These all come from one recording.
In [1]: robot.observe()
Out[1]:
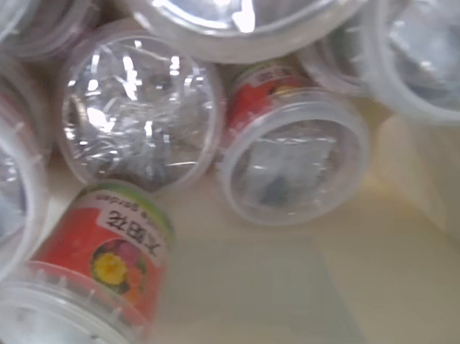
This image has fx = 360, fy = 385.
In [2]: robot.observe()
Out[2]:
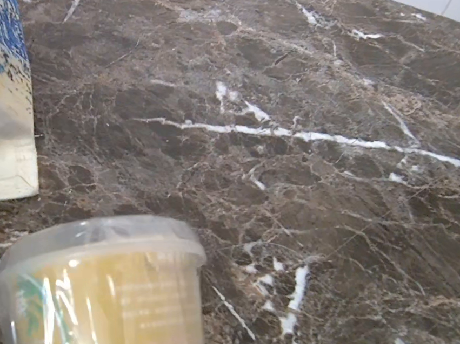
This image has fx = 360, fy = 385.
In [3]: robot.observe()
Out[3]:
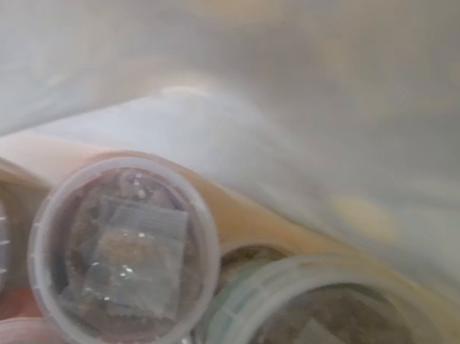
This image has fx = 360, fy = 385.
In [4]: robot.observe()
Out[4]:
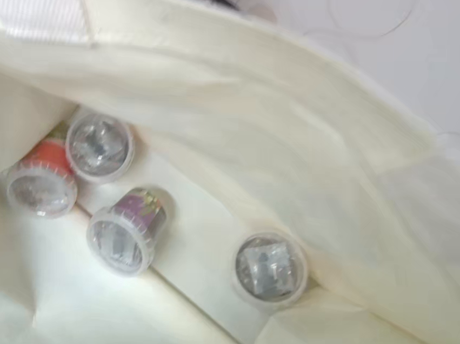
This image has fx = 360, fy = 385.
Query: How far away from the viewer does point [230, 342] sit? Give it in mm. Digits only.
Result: 370
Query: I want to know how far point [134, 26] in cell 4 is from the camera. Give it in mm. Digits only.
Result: 132
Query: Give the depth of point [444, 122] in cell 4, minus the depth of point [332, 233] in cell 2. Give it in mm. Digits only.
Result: 353
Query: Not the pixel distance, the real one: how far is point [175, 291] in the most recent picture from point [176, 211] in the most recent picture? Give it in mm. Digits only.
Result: 85
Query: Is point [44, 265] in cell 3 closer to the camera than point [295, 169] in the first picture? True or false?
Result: True.
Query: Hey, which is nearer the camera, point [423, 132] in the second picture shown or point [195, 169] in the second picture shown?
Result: point [195, 169] in the second picture shown
